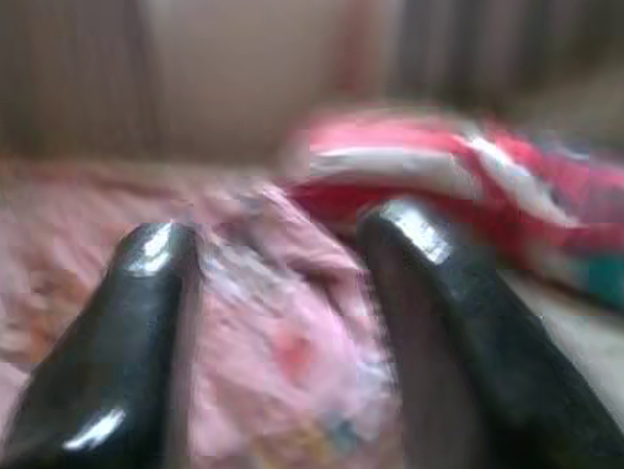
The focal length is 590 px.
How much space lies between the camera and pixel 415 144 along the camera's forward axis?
37.74 inches

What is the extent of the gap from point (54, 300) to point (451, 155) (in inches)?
25.15

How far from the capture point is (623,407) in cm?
70.3

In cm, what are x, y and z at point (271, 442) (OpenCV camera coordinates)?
(-4.0, 20.0, 57.2)

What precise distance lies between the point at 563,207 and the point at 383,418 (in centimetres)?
44.7

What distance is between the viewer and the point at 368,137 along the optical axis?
982 mm

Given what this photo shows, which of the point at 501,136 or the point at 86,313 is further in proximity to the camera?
the point at 501,136

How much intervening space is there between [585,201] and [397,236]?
852 mm

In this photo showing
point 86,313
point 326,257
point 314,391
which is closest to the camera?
point 86,313

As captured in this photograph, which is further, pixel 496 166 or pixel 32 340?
pixel 496 166

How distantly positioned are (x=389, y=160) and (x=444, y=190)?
0.324 ft

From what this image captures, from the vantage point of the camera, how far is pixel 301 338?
737 mm

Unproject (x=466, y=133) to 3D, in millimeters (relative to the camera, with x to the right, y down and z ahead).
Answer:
(256, -170, 978)

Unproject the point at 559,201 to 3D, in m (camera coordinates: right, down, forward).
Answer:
(0.359, -0.049, 0.871)

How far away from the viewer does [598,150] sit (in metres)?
1.058

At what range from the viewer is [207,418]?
0.619m

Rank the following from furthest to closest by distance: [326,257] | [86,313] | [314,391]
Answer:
[326,257]
[314,391]
[86,313]

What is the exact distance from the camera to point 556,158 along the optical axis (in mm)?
905

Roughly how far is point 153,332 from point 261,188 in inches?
36.68

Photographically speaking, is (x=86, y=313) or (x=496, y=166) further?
(x=496, y=166)

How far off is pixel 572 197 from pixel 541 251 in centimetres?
9.0

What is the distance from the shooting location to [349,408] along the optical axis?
61.0 cm

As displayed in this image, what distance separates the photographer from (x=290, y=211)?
95.1cm
